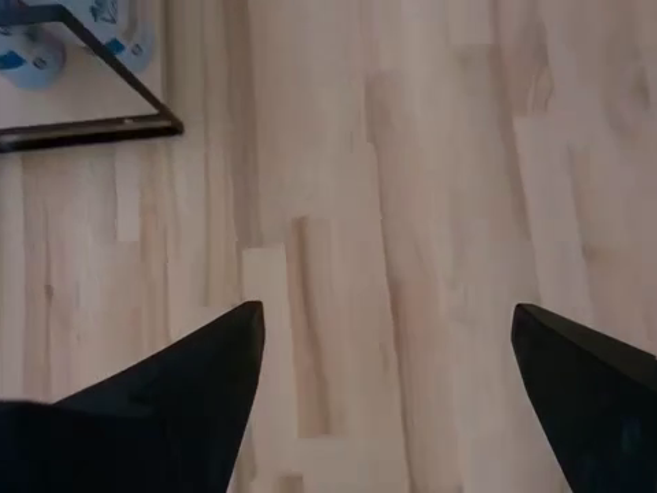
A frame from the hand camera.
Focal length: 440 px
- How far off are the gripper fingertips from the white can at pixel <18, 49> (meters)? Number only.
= 0.416
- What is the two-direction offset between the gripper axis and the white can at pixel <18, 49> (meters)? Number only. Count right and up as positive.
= -0.286, 0.087
